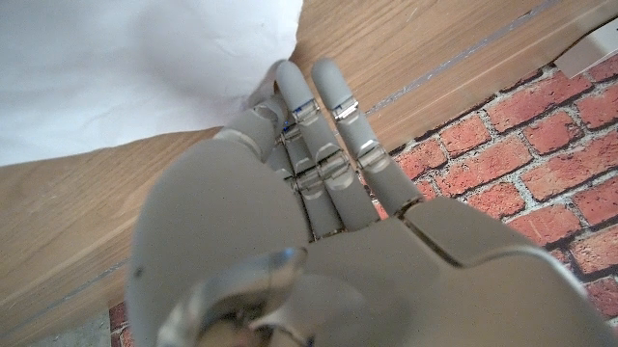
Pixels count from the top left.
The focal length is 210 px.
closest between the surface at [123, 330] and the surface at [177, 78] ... the surface at [177, 78]
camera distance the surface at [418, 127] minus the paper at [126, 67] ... 31.9 centimetres
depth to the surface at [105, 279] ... 36.1 centimetres
